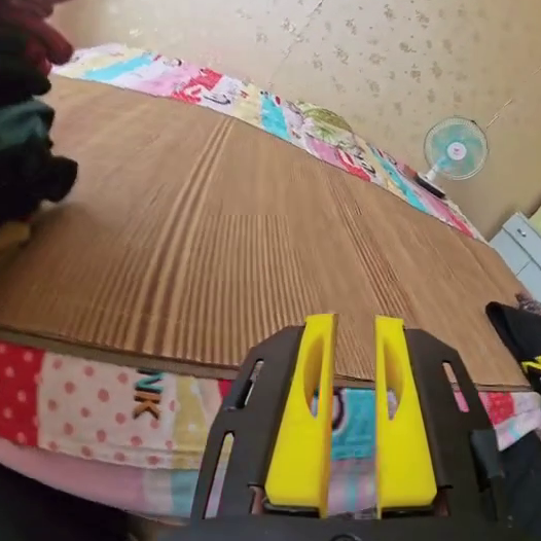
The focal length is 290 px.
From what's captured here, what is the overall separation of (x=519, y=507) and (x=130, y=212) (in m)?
0.784

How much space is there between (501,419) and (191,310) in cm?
58.6

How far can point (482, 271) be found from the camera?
962mm

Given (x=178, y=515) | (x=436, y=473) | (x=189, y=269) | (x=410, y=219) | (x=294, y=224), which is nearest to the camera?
(x=436, y=473)

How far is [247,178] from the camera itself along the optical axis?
658mm

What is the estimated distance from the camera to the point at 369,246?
0.665 metres

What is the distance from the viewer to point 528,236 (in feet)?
6.216

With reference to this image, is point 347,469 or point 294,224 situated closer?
point 347,469

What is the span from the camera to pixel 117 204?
1.425 ft

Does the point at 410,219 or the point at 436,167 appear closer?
the point at 410,219

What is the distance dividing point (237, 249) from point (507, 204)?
2795 mm

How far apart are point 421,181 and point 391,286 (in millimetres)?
1472

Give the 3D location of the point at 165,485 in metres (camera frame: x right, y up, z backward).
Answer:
(-0.115, -0.190, -0.221)

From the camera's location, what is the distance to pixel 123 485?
21.2cm

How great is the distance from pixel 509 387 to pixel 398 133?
1877 millimetres

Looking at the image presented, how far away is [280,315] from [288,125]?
1.142 meters

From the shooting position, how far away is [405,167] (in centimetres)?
185.3

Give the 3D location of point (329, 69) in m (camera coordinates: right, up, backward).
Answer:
(0.269, 1.260, -1.580)

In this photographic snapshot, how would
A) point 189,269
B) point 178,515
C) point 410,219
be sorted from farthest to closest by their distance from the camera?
point 410,219 > point 189,269 > point 178,515

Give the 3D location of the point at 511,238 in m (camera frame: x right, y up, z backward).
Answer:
(2.169, 0.407, -2.050)

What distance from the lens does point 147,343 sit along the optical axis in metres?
0.285

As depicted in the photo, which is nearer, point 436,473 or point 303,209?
point 436,473

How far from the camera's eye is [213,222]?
48.4 cm
